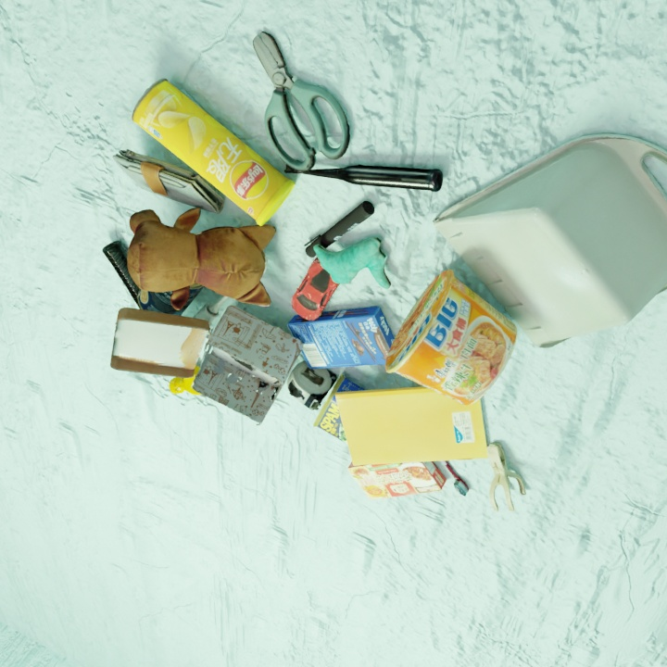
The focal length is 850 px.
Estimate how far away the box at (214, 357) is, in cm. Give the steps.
Edges: (117, 315), (288, 380)
True size across the view ≈ 27.3 cm
Apparent size = √((288 − 117)² + (380 − 315)²) = 183 px
Depth = focal length × true size / apparent size = 850 × 27.3 / 183 = 126.8 cm
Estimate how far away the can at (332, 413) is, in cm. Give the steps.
Edges: (349, 379), (328, 433)
True size across the view ≈ 8.9 cm
Apparent size = √((349 − 328)² + (433 − 379)²) = 58 px
Depth = focal length × true size / apparent size = 850 × 8.9 / 58 = 130.4 cm
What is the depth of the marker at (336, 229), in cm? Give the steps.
Edges: (305, 253), (373, 204)
True size across the view ≈ 10.9 cm
Apparent size = √((373 − 305)² + (253 − 204)²) = 84 px
Depth = focal length × true size / apparent size = 850 × 10.9 / 84 = 110.3 cm
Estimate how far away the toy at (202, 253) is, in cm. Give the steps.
Edges: (126, 258), (265, 259)
True size across the view ≈ 19.2 cm
Apparent size = √((265 − 126)² + (259 − 258)²) = 139 px
Depth = focal length × true size / apparent size = 850 × 19.2 / 139 = 117.4 cm
